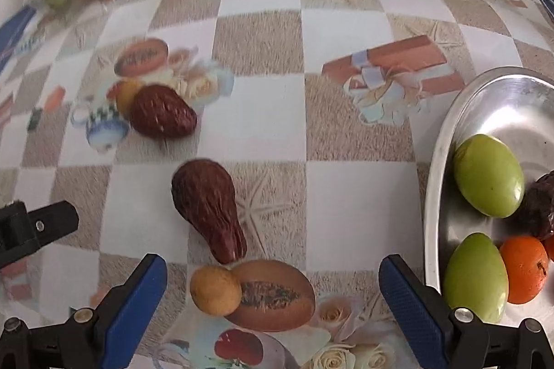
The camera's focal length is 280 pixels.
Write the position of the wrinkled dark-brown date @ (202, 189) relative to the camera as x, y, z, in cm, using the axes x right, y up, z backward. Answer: [-3.1, -0.4, -12.7]
